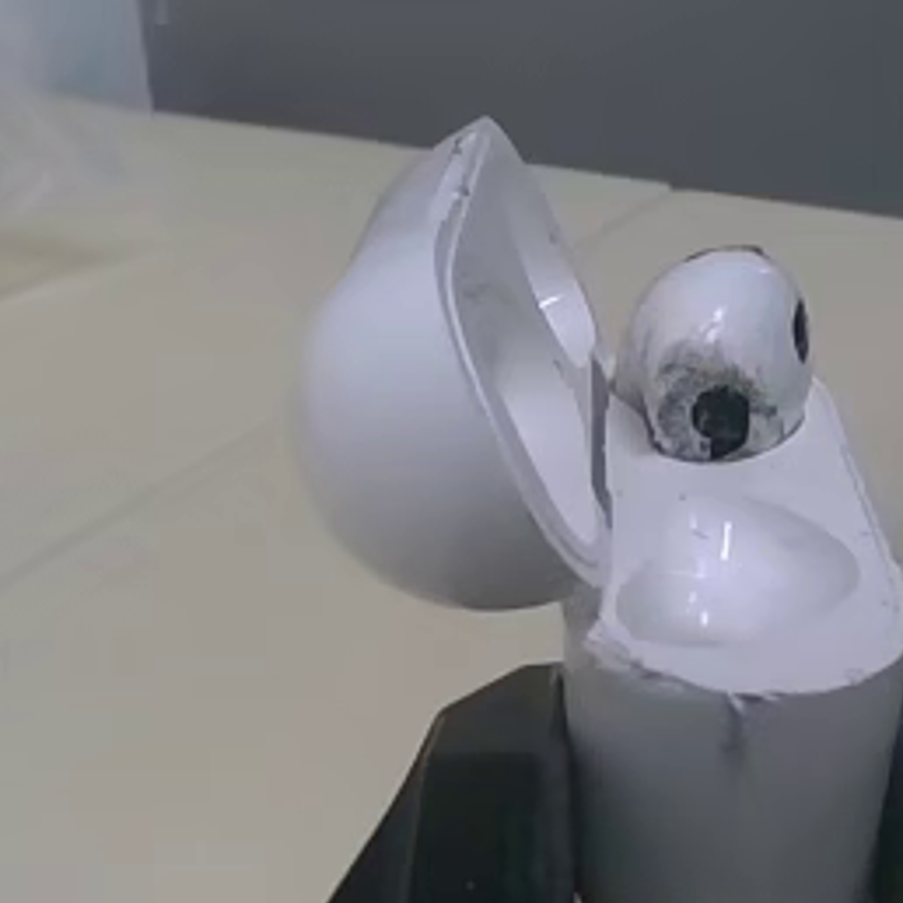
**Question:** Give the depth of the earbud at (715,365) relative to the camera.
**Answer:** 8.4 cm

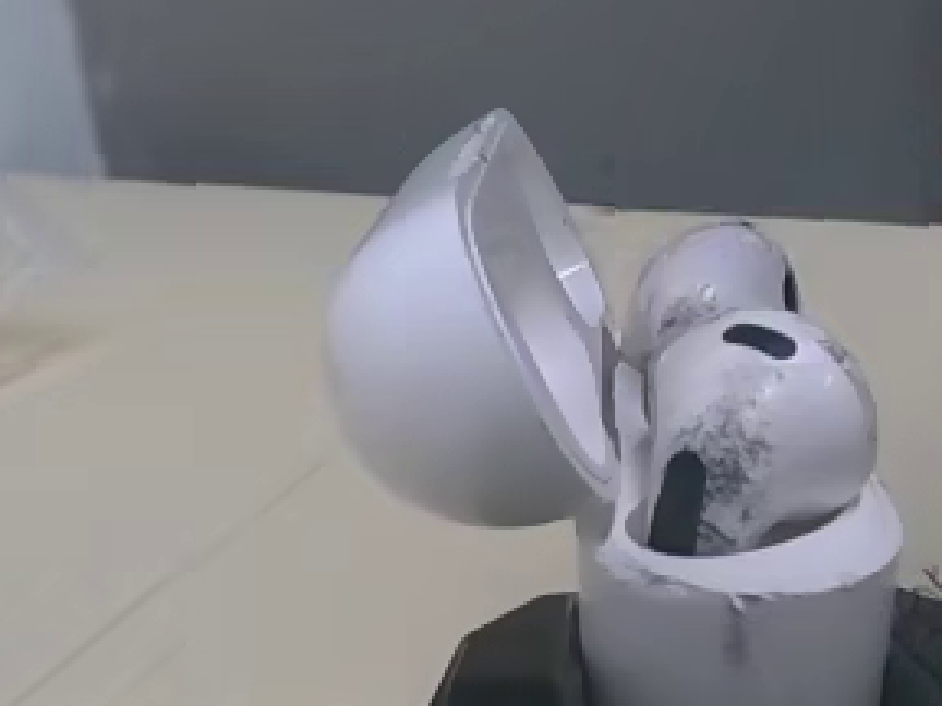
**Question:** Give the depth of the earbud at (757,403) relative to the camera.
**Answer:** 7.3 cm

